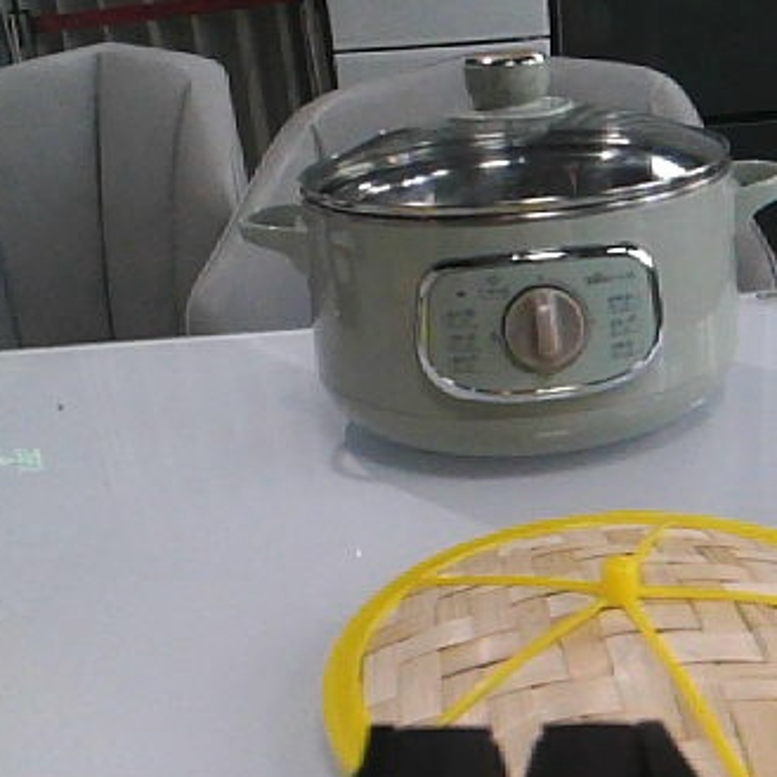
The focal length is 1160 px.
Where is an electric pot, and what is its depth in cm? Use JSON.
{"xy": [516, 263], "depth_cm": 55.6}
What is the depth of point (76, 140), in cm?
154.8
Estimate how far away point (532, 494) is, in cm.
59.9
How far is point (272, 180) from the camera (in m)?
1.017
